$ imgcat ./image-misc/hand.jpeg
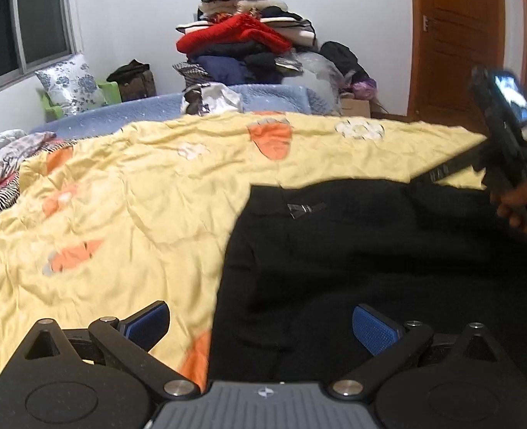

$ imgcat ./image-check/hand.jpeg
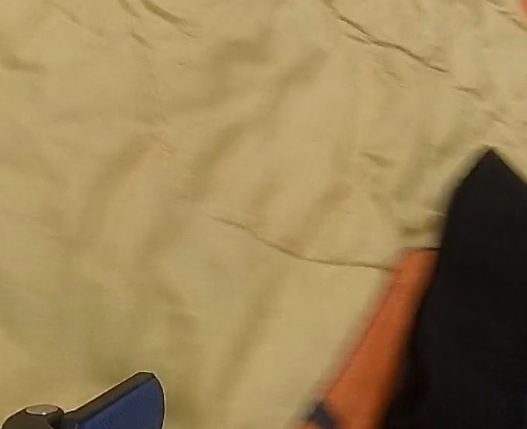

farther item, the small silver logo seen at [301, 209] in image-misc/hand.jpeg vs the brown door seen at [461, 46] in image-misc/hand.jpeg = The brown door.
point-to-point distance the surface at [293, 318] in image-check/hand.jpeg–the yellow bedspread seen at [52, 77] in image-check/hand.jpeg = 11.7 centimeters.
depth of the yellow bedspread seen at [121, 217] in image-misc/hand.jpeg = 36.6 centimeters.
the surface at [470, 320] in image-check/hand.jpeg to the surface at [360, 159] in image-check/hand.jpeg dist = 8.1 centimeters.
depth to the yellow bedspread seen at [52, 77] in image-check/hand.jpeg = 18.7 centimeters.
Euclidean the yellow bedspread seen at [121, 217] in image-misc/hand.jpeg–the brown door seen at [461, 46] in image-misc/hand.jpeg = 268.3 centimeters.
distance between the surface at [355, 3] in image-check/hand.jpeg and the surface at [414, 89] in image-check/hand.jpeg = 6.1 centimeters.
